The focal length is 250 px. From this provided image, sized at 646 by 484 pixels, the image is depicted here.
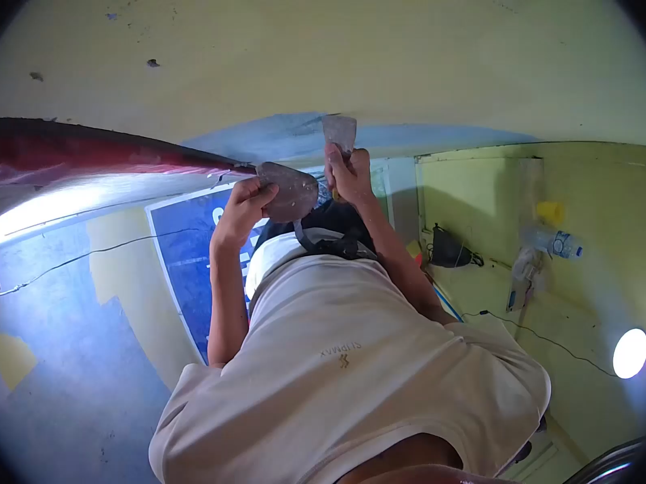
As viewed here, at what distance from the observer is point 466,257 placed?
1355 millimetres

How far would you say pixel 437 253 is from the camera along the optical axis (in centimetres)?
167.7

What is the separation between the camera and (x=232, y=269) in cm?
36.3

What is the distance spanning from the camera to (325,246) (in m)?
0.43

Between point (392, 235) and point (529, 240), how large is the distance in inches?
32.46

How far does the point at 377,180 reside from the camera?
191.6 centimetres

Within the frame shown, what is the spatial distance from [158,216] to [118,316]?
3.284 ft

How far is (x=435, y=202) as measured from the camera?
1764 mm

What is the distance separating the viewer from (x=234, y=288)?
372 millimetres

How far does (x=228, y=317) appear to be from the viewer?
1.216 ft

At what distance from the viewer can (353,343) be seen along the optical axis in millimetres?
218

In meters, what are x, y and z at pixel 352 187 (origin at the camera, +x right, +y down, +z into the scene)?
(0.047, -0.086, 0.383)

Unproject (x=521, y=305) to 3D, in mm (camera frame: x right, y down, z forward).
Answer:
(954, 308, 880)

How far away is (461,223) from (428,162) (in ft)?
1.99

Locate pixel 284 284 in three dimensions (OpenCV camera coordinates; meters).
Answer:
(-0.058, 0.064, 0.368)
